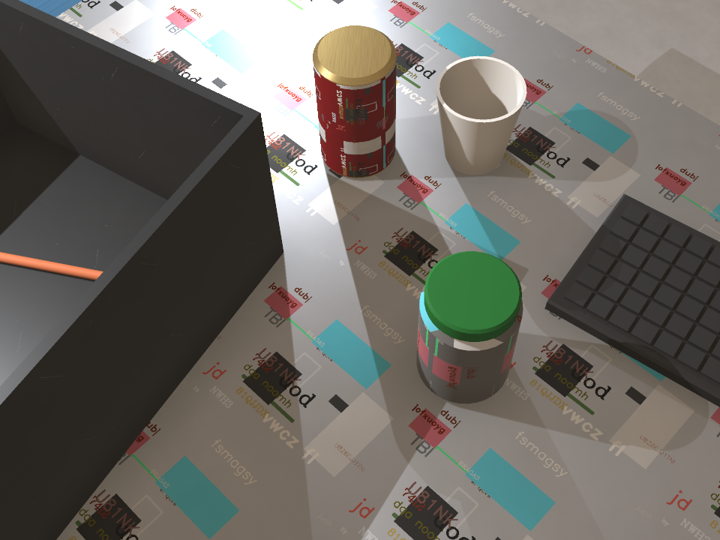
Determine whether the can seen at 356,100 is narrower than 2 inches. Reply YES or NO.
NO
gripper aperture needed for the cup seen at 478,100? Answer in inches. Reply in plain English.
2.6 inches
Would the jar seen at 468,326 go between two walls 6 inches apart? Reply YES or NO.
YES
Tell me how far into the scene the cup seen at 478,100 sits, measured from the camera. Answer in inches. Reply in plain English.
Its depth is about 32.3 inches.
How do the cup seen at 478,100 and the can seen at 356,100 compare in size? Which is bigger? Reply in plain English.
It'd be the can.
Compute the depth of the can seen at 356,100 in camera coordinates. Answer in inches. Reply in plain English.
Roughly 29.0 inches.
